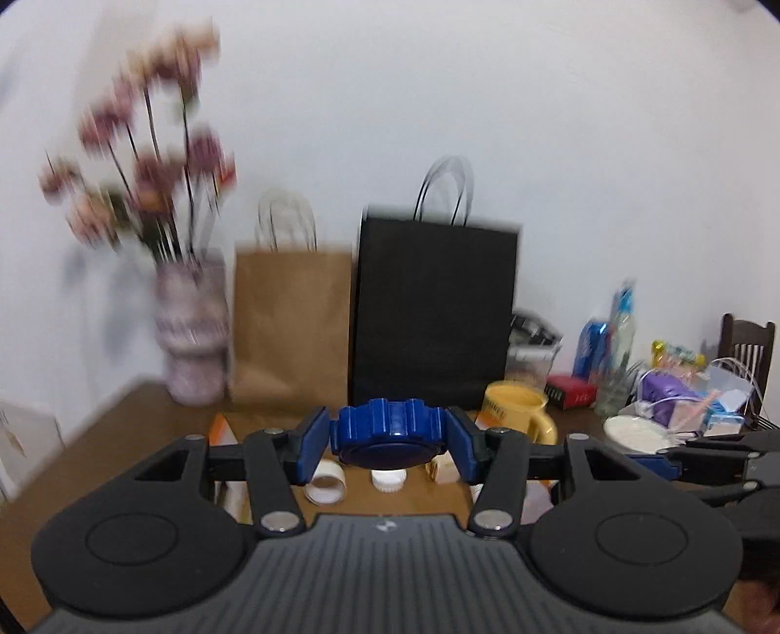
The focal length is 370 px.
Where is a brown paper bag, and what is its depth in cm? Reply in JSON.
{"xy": [291, 313], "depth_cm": 58.5}
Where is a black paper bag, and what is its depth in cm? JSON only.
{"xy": [434, 285], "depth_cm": 56.0}
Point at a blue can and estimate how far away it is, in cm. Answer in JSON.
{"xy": [594, 337], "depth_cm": 69.5}
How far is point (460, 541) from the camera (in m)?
0.054
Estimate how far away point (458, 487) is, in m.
0.405
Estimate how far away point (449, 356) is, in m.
0.583
